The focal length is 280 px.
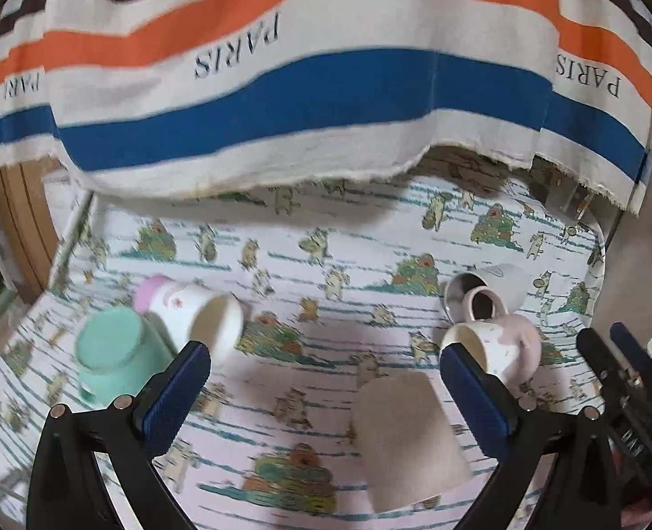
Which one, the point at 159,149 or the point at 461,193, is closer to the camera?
the point at 159,149

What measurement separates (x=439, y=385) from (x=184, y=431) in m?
0.261

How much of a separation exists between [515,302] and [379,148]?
0.278 m

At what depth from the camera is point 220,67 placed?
218 millimetres

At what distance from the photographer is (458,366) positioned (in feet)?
0.298

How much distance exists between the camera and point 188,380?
8.8cm

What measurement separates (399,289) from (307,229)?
154 millimetres

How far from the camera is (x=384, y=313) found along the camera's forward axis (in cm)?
34.5

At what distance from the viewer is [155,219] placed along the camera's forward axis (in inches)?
13.61

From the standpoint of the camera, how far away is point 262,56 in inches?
7.37

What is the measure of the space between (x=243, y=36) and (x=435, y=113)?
21.3 cm

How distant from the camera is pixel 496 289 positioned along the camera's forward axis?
0.283 m

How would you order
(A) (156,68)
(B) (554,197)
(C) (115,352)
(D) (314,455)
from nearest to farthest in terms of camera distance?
(C) (115,352)
(D) (314,455)
(A) (156,68)
(B) (554,197)

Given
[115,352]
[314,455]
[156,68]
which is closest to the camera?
[115,352]

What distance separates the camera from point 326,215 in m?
0.346

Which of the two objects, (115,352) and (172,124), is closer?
(115,352)

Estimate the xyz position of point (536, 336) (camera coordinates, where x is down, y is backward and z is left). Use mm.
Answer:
(74, -216, -218)

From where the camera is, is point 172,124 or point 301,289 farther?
point 301,289

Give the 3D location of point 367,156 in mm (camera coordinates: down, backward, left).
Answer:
(-88, -210, -34)

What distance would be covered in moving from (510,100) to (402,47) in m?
0.137

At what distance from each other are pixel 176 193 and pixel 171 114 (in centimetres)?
9.4

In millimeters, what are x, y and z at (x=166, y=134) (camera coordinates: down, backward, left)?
(-145, -241, 176)

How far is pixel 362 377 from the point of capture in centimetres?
26.6
